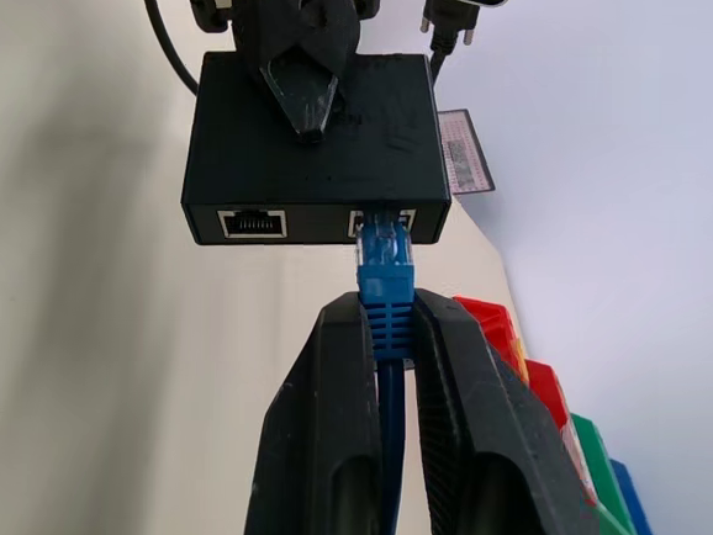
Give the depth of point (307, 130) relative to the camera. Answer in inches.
About 4.3 in.
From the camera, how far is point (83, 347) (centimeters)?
About 17.4 cm.
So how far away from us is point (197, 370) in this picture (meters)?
About 0.217 m.
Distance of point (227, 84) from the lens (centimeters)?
About 11.5 cm.
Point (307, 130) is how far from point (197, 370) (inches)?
About 5.7 in.
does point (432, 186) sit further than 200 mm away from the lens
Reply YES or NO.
NO.
